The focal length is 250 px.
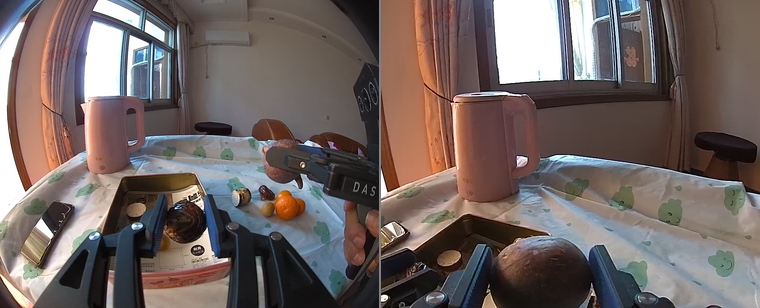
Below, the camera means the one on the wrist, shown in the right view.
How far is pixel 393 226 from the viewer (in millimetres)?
349

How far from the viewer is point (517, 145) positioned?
1.697 feet

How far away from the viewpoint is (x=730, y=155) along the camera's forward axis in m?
1.659

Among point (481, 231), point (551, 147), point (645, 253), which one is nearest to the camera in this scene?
point (645, 253)

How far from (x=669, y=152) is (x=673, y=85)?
65.5cm

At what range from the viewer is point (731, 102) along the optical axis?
79.05 inches

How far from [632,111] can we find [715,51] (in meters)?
1.210

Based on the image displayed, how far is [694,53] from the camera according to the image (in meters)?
2.172

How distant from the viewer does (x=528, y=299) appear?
0.084 meters

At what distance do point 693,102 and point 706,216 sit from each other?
7.641 ft

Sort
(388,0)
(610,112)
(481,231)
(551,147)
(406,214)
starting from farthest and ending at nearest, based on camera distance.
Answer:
(610,112)
(551,147)
(388,0)
(406,214)
(481,231)

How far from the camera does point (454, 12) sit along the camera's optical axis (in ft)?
2.800

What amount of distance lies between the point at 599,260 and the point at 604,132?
168.6cm

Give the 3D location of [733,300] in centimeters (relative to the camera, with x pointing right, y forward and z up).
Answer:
(20.7, 20.8, -16.3)

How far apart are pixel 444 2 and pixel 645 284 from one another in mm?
1187

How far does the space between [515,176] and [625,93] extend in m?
1.537

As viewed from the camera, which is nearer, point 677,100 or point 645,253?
point 645,253

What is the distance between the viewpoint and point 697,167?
2324mm

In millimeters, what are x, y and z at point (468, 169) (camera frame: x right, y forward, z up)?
(-202, 460, -27)

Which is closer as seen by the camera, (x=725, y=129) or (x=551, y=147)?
(x=551, y=147)

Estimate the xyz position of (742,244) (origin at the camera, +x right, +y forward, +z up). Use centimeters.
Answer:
(28.3, 30.5, -13.1)

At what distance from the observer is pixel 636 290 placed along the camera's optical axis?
7.6 centimetres

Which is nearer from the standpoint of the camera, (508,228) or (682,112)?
(508,228)
